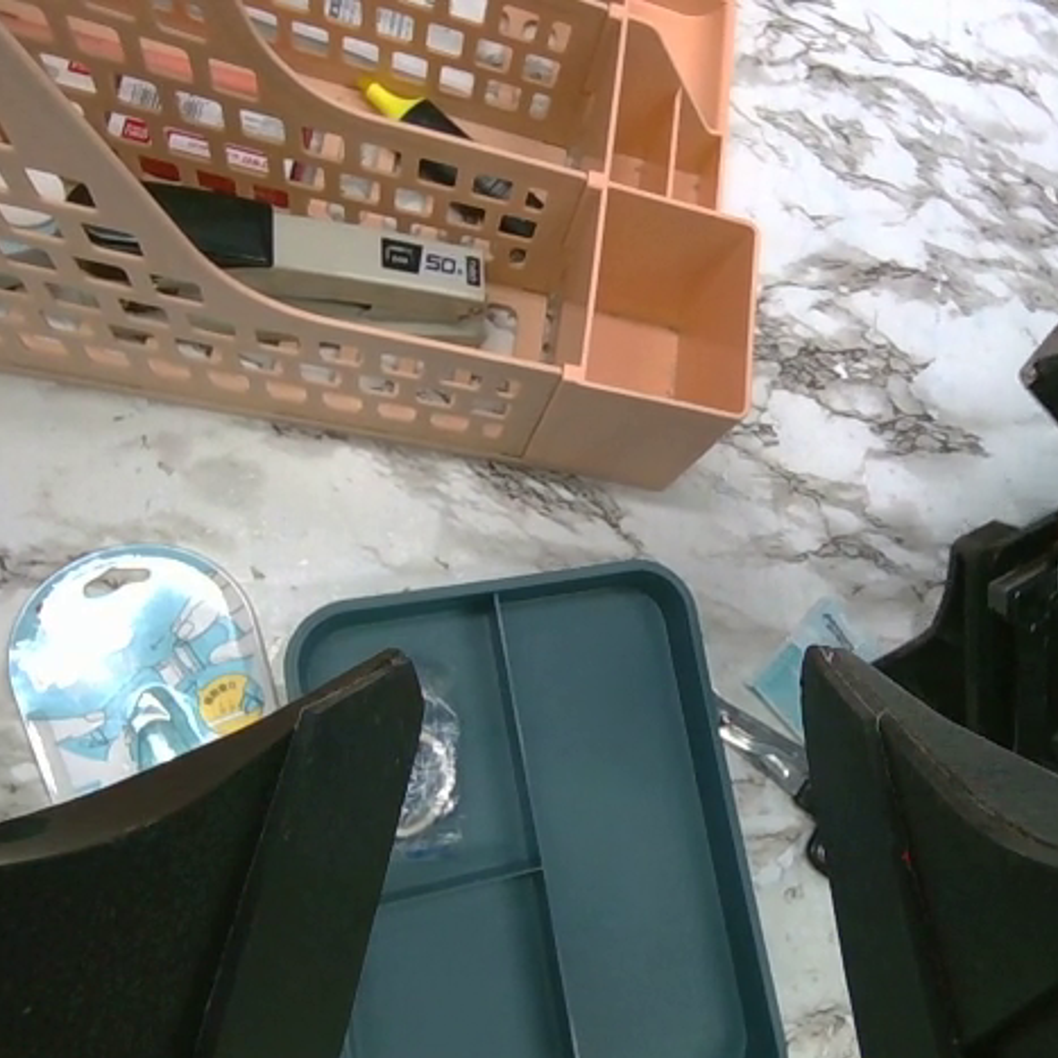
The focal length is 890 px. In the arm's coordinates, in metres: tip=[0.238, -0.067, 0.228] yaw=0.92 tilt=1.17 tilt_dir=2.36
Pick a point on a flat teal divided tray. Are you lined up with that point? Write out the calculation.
Flat teal divided tray: at (596, 839)
Spot straight below the gripper: (469, 746)
Gap right in the image ~ 0.052 m
Gap up in the image ~ -0.036 m
Image right, in the arm's axes = (cos(yaw), sin(yaw)) = (cos(0.92), sin(0.92)) = (0.606, 0.796)
Image up, in the arm's axes = (-sin(yaw), cos(yaw)) = (-0.796, 0.606)
Move = gap right * image right + gap up * image up = 0.052 * (0.606, 0.796) + (-0.036) * (-0.796, 0.606) = (0.060, 0.020) m
Target = tip + move = (0.238, -0.067) + (0.060, 0.020) = (0.298, -0.047) m
Distance to move = sqrt(0.060**2 + 0.020**2) = 0.063 m
Lined up (within 0.02 m)? 0.063 >= 0.02, so no
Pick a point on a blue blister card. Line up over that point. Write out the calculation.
Blue blister card: at (134, 658)
Spot straight below the gripper: (469, 746)
Gap right in the image ~ -0.122 m
Gap up in the image ~ 0.029 m
Image right, in the arm's axes = (cos(yaw), sin(yaw)) = (cos(0.92), sin(0.92)) = (0.606, 0.796)
Image up, in the arm's axes = (-sin(yaw), cos(yaw)) = (-0.796, 0.606)
Move = gap right * image right + gap up * image up = -0.122 * (0.606, 0.796) + 0.029 * (-0.796, 0.606) = (-0.097, -0.080) m
Target = tip + move = (0.238, -0.067) + (-0.097, -0.080) = (0.141, -0.147) m
Distance to move = sqrt((-0.097)**2 + (-0.080)**2) = 0.126 m
Already lined up (within 0.02 m)? 0.126 >= 0.02, so no
